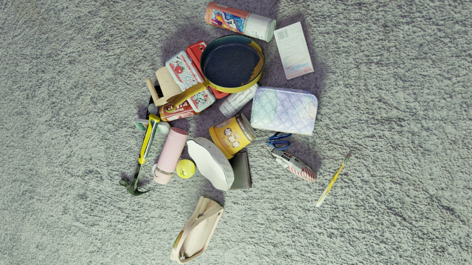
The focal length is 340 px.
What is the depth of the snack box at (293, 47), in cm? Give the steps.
Opposite edges: (286, 26), (300, 75)
Physical size ≈ 15.7 cm
Size in pixels = √((300 − 286)² + (75 − 26)²) = 51 px
Depth = focal length × physical size / size in pixels = 340 × 15.7 / 51 = 104.7 cm
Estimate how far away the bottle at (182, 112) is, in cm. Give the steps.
Opposite edges: (162, 120), (200, 111)
Physical size ≈ 13.3 cm
Size in pixels = √((200 − 162)² + (120 − 111)²) = 39 px
Depth = focal length × physical size / size in pixels = 340 × 13.3 / 39 = 115.9 cm
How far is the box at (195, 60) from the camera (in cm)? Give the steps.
Opposite edges: (194, 43), (219, 98)
Physical size ≈ 19.5 cm
Size in pixels = √((219 − 194)² + (98 − 43)²) = 60 px
Depth = focal length × physical size / size in pixels = 340 × 19.5 / 60 = 110.5 cm
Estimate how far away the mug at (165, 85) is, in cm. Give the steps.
Opposite edges: (148, 77), (165, 103)
Physical size ≈ 10.5 cm
Size in pixels = √((165 − 148)² + (103 − 77)²) = 31 px
Depth = focal length × physical size / size in pixels = 340 × 10.5 / 31 = 115.2 cm
